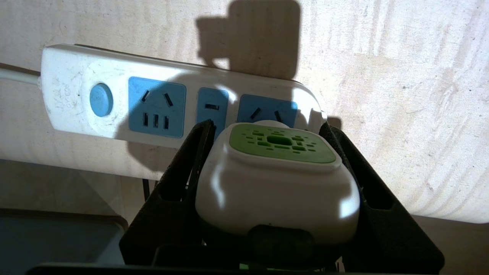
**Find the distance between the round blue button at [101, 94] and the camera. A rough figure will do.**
The depth is 5 in.

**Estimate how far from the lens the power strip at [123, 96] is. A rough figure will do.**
That's 5 in.

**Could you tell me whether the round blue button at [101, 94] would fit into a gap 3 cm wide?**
yes

